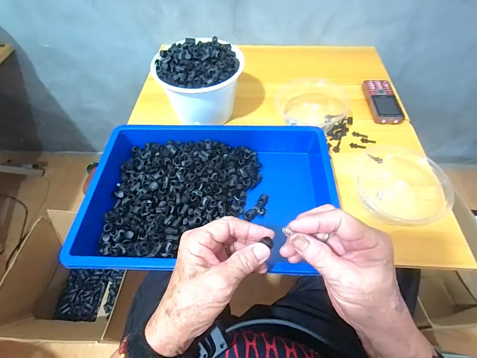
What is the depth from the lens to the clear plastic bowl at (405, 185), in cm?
43.0
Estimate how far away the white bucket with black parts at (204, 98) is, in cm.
49.8
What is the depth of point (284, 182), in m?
0.377
